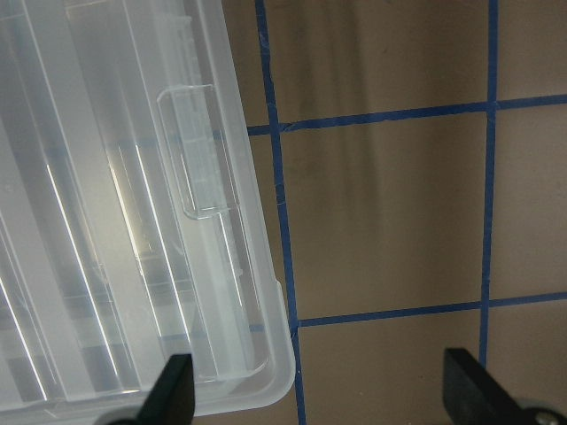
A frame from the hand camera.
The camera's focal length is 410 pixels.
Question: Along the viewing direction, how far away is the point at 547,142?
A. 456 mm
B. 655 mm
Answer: A. 456 mm

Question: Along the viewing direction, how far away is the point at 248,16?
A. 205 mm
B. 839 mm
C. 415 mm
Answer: C. 415 mm

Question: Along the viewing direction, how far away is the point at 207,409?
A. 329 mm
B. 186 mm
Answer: A. 329 mm

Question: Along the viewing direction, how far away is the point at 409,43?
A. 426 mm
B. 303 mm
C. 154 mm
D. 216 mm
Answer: A. 426 mm

